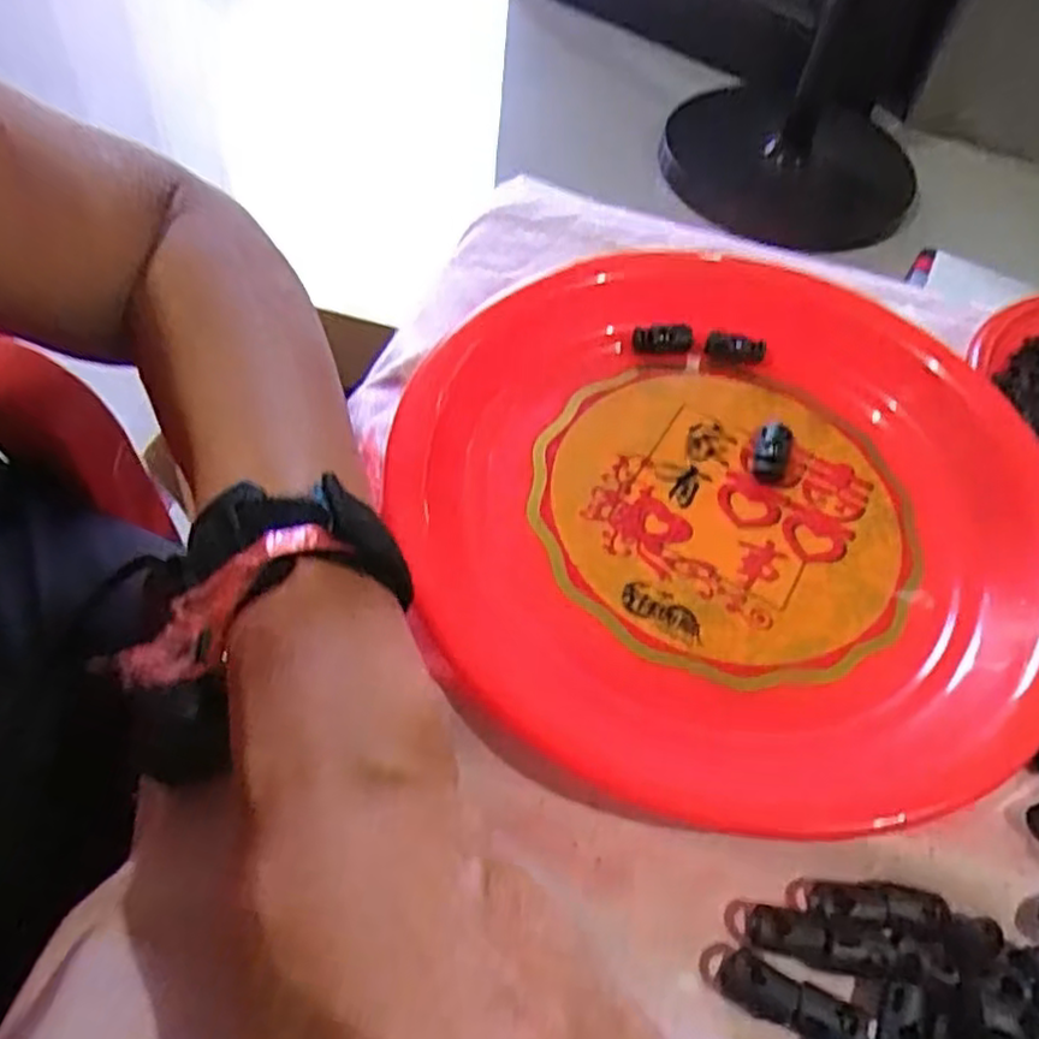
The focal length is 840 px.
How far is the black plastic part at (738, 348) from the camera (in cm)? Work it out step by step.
Endpoints: (704, 345), (765, 355)
Real size ≈ 2.9 cm
Size in pixels = √((765 − 704)² + (355 − 345)²) = 62 px
Depth = focal length × real size / size in pixels = 840 × 2.9 / 62 = 39.3 cm
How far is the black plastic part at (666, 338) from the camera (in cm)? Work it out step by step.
Endpoints: (631, 341), (693, 338)
Real size ≈ 2.9 cm
Size in pixels = √((693 − 631)² + (341 − 338)²) = 62 px
Depth = focal length × real size / size in pixels = 840 × 2.9 / 62 = 39.3 cm
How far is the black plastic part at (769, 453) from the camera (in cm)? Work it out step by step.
Endpoints: (778, 421), (766, 484)
Real size ≈ 2.6 cm
Size in pixels = √((778 − 766)² + (484 − 421)²) = 64 px
Depth = focal length × real size / size in pixels = 840 × 2.6 / 64 = 34.1 cm
